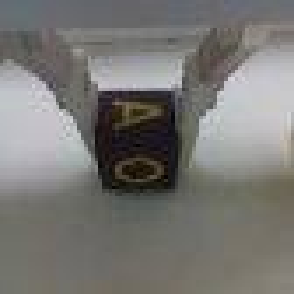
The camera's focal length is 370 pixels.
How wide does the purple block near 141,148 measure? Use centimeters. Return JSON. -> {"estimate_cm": 3.4}
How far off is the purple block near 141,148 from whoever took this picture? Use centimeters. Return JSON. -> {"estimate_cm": 15.8}
